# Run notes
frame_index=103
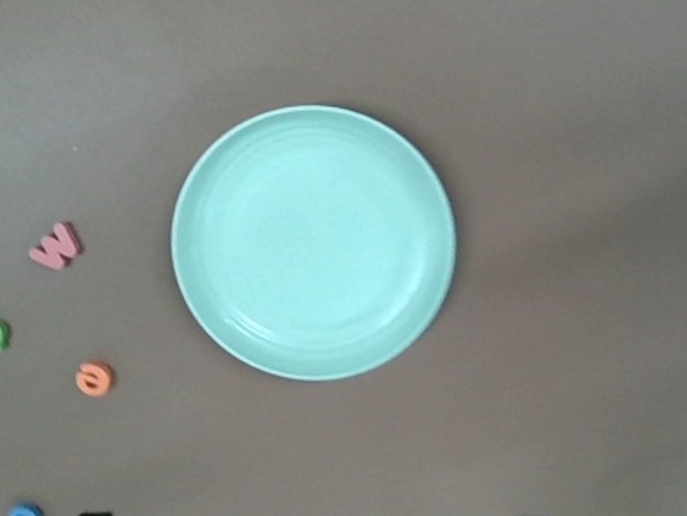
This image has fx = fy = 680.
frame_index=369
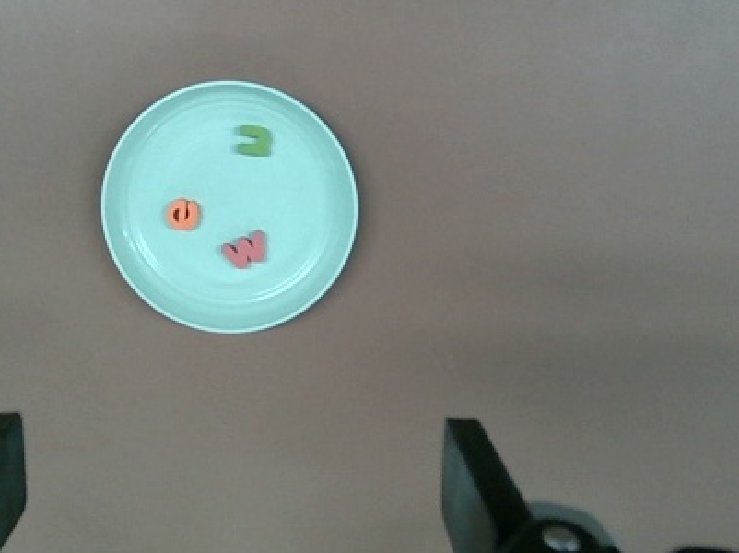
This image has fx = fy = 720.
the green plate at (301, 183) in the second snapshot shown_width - 201 millimeters.
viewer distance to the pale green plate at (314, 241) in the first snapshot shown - 499 millimeters.
